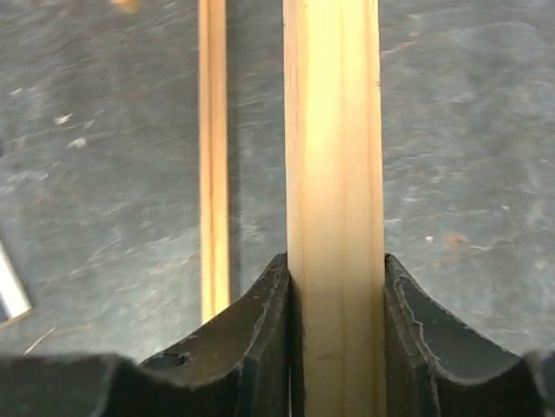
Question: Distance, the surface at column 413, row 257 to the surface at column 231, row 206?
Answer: about 0.163 m

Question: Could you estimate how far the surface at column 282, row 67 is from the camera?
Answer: about 0.441 m

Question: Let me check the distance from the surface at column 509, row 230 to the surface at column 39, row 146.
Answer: about 0.412 m

